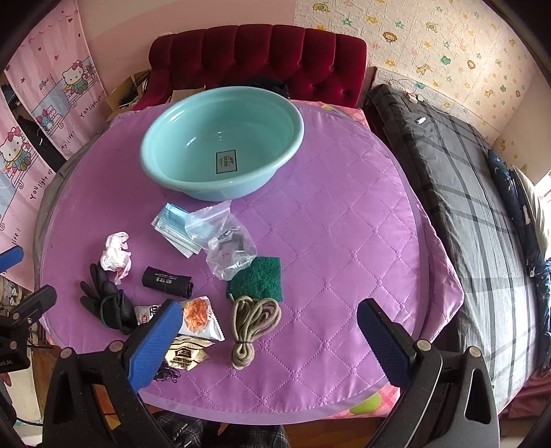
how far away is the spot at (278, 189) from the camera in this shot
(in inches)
14.0 inches.
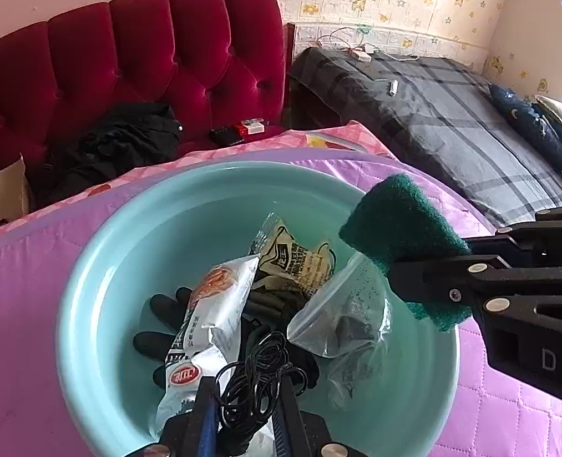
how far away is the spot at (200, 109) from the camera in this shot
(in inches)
40.2 inches.
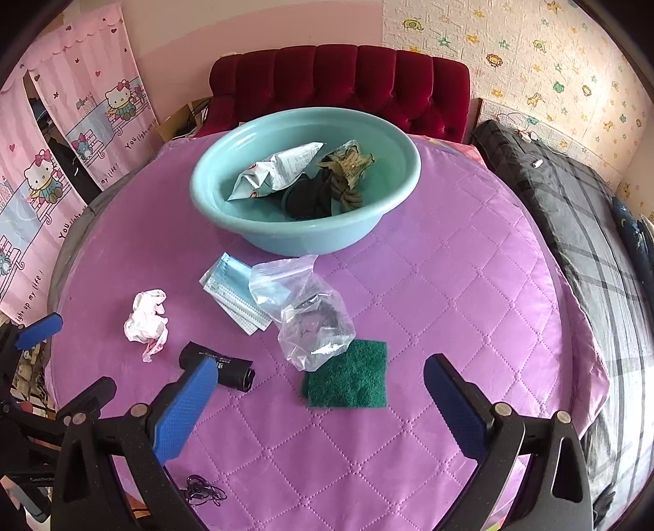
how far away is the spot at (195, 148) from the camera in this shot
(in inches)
17.7 inches.
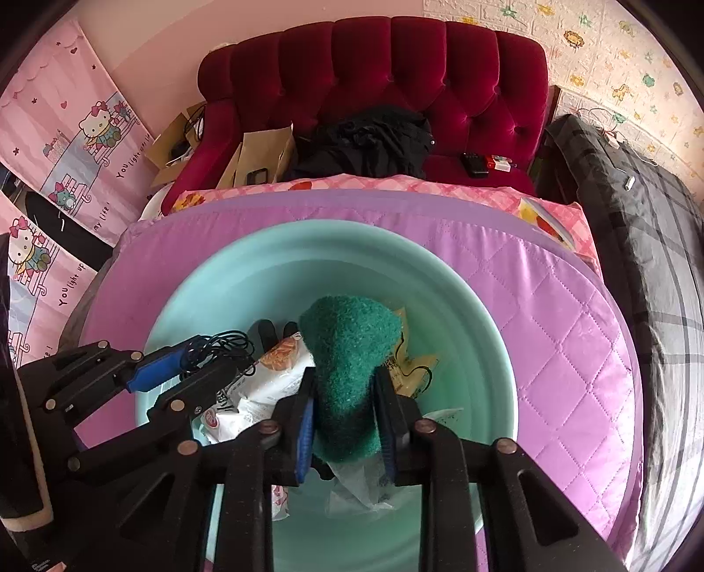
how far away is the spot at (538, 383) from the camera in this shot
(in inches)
7.8 inches.
